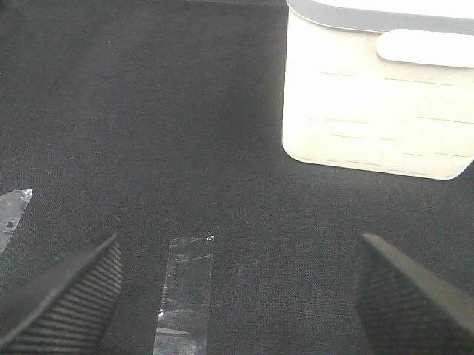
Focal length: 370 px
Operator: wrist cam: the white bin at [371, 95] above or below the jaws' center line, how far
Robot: Go 1.0 cm up.
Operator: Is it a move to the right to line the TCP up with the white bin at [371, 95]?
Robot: yes
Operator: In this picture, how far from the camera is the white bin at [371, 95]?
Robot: Maybe 34.1 cm.
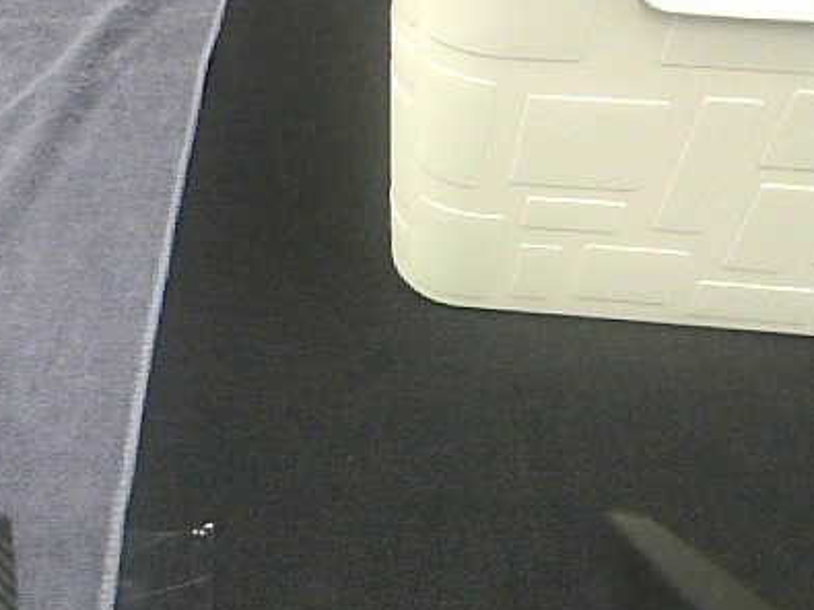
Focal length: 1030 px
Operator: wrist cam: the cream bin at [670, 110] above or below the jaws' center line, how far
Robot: Go 1.5 cm up.
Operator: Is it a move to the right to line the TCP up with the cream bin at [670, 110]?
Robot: yes
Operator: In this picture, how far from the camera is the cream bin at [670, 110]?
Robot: Maybe 34.0 cm.
